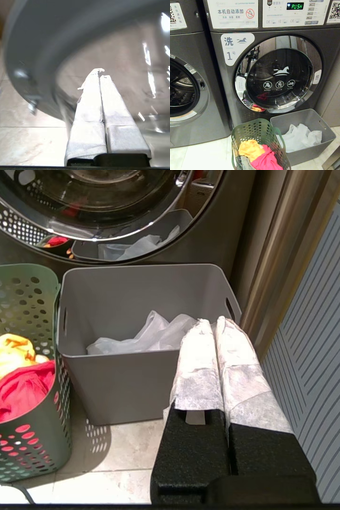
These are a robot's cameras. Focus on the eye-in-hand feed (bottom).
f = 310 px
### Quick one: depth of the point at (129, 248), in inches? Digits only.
26.6

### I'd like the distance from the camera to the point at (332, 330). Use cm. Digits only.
28.9

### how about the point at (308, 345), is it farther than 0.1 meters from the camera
Yep.

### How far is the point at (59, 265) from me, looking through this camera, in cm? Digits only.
72.2

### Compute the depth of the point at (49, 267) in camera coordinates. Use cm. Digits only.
72.3

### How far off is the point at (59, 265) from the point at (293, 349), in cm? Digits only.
57.2

